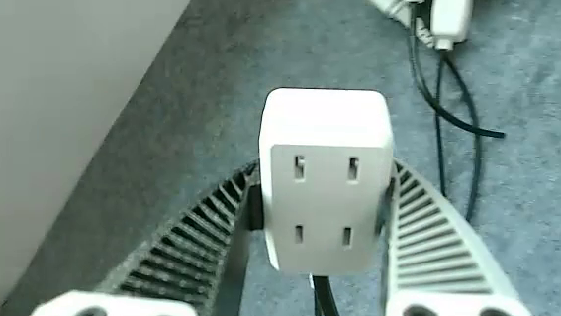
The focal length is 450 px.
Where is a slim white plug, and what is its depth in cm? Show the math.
Pixel: (325, 143)
Edge pixels: (261, 182), (389, 182)
Size in the image = 389 − 261 = 128 px
True size ≈ 3.2 cm
Depth = focal length × true size ÷ size in the image = 450 × 3.2 ÷ 128 = 11.2 cm
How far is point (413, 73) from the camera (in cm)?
31.7
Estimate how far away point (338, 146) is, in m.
0.11
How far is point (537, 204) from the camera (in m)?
0.28
